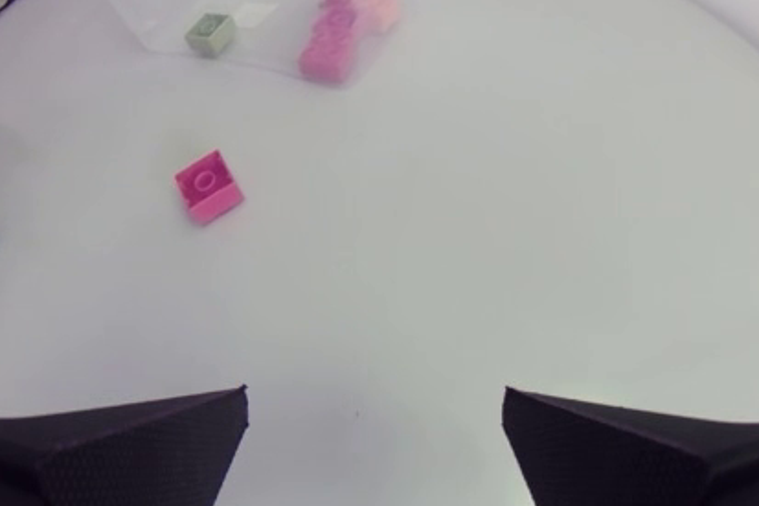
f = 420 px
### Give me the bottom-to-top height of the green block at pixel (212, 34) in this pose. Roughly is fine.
Approx. 3 cm.

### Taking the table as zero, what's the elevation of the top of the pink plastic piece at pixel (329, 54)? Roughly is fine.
Approx. 3 cm.

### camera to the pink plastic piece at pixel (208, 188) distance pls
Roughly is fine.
Approx. 22 cm.

